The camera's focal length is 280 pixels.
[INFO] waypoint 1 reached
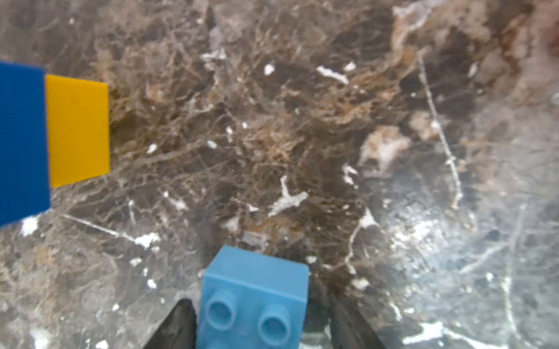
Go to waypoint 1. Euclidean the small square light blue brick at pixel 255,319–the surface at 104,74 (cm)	9.6
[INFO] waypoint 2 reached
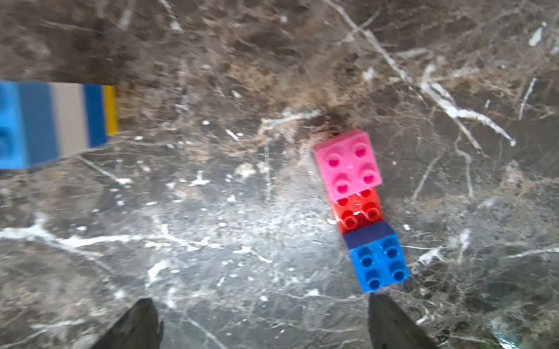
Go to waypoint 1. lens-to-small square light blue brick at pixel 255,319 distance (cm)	8.5
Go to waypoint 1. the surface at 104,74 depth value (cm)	9.8
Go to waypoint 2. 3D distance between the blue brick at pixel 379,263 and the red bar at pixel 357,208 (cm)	3.5
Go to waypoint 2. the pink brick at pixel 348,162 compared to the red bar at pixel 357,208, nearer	pink brick
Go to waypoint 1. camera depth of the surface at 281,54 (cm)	8.9
